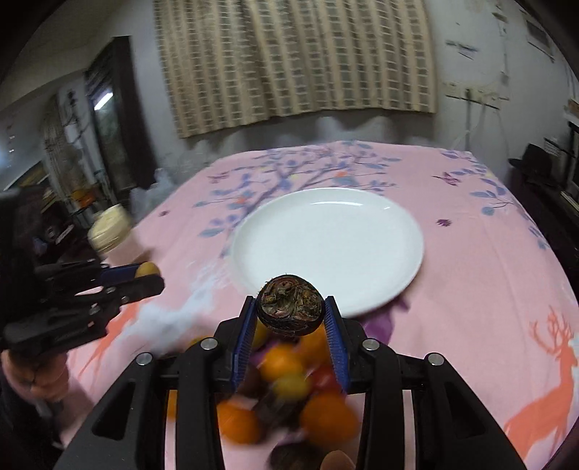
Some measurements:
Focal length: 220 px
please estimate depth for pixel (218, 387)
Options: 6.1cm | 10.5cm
6.1cm

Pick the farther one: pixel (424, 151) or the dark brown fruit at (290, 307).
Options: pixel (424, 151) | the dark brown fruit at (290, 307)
pixel (424, 151)

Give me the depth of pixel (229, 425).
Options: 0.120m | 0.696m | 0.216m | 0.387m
0.120m

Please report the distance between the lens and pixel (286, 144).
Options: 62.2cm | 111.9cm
111.9cm

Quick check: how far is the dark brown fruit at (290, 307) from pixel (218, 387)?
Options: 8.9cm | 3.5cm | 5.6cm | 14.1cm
5.6cm

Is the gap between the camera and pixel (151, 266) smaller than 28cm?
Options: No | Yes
Yes

